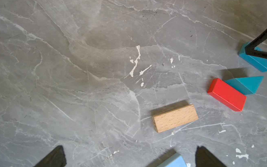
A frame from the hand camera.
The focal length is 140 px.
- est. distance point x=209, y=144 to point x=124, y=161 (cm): 14.7
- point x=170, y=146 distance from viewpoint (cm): 23.5
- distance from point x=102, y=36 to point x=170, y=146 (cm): 21.9
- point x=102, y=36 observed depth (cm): 25.5
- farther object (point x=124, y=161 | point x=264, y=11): point x=264, y=11
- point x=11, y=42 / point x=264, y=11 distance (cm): 53.6
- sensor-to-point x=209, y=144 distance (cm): 24.4
